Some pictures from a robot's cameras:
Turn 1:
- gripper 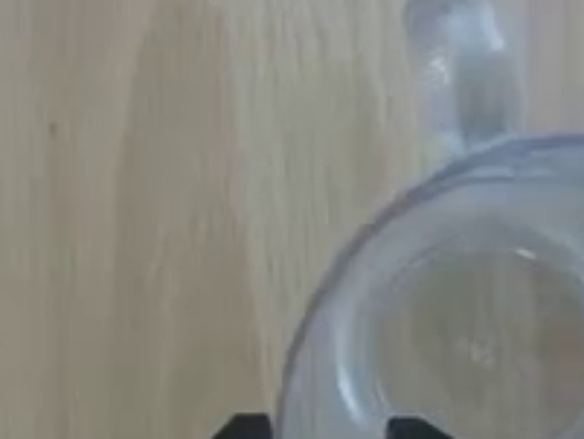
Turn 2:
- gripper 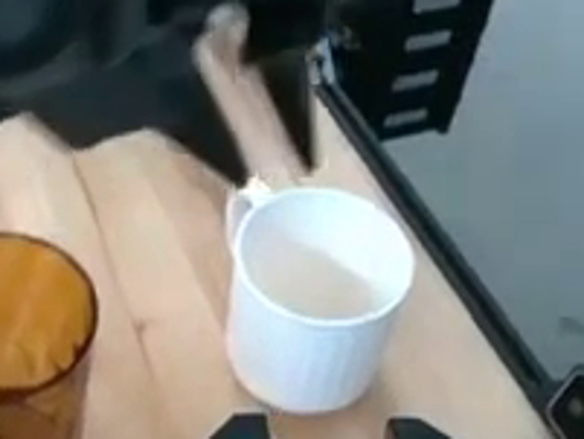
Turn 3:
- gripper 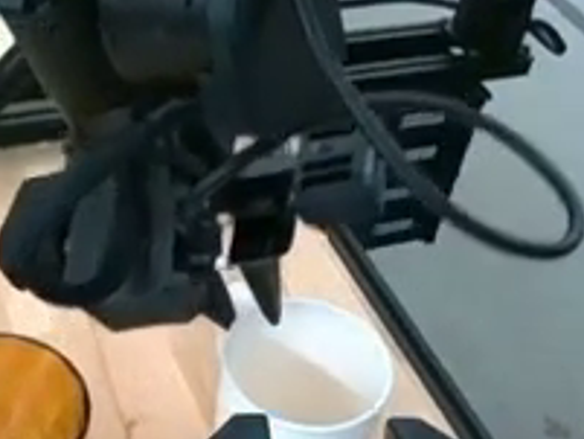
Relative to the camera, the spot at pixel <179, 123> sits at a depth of 36.5 centimeters.
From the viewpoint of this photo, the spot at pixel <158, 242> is 36.3 centimeters away.
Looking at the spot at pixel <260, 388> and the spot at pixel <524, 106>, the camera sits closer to the spot at pixel <260, 388>.
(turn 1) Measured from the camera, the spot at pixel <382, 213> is 19.1 centimeters away.
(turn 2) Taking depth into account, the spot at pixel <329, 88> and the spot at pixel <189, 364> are 26.1 centimeters apart.
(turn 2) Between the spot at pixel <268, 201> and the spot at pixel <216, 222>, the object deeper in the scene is the spot at pixel <216, 222>.
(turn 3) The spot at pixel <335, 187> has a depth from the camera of 38.6 centimeters.
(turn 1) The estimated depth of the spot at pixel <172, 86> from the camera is 19.1 centimeters.
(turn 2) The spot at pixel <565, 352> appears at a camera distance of 159.6 centimeters.
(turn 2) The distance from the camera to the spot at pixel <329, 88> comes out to 68.4 centimeters.
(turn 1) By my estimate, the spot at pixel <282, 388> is 19.2 centimeters from the camera.
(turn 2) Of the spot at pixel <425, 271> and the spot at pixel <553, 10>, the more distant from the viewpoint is the spot at pixel <553, 10>.
